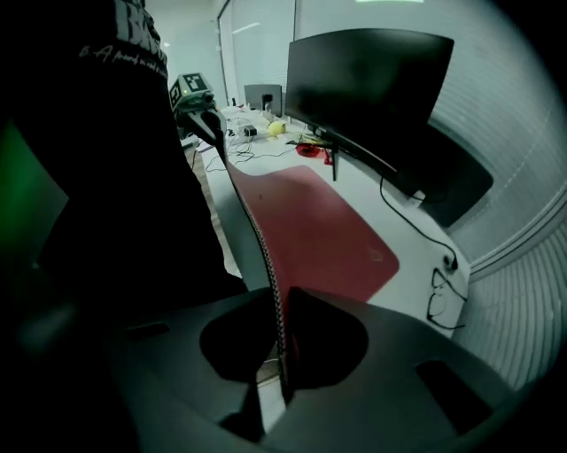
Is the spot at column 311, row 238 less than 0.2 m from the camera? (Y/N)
N
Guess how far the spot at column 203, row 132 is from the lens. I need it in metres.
0.235 m
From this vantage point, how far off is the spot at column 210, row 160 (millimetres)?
509 mm
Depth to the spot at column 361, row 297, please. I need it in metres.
0.232 m
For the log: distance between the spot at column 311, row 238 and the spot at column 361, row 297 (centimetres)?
16.9 cm
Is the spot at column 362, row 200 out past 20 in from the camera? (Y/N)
N
